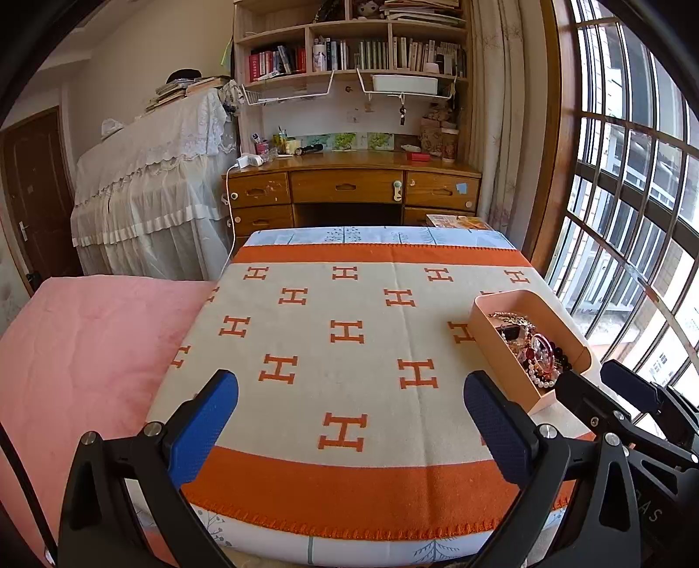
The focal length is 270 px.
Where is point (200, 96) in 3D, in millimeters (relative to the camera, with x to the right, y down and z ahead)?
(-762, -1038, 943)

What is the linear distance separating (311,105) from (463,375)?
63.22 inches

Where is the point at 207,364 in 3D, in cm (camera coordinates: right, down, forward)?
(-19.5, 9.4, 32.9)

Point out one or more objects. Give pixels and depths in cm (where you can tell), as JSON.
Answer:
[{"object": "wooden desk", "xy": [350, 188], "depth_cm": 108.7}, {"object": "pink blanket", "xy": [87, 350]}]

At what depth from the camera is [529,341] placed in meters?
0.282

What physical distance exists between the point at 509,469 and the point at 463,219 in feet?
3.380

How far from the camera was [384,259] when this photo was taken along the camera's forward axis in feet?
1.720

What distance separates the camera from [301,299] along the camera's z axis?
0.436 meters

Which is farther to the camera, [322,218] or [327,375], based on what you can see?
[322,218]

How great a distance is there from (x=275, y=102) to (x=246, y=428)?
4.856ft

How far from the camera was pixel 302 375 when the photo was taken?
1.044 feet

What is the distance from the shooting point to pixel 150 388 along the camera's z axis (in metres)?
0.429

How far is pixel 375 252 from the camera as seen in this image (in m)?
0.550

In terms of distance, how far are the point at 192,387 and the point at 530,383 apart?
0.408 metres

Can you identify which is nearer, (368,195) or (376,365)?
(376,365)

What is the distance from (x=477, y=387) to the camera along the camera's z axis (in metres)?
0.095

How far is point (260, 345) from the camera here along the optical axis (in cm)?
35.9

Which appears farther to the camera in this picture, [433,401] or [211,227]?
[211,227]
